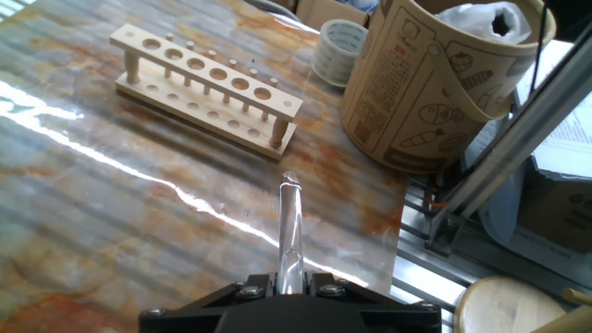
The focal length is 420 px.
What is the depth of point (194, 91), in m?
0.571
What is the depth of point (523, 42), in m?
0.446
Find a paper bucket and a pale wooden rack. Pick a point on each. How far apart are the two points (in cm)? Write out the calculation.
Paper bucket: pixel (437, 77), depth ≈ 46.5 cm
Pale wooden rack: pixel (223, 92), depth ≈ 48.9 cm
Offset in the image plane ≈ 24.2 cm
Depth offset = 48.9 - 46.5 = 2.4 cm
Distance = sqrt(offset in the image plane^2 + depth offset^2) = sqrt(24.2^2 + 2.4^2) = 24.3 cm
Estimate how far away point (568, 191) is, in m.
0.511
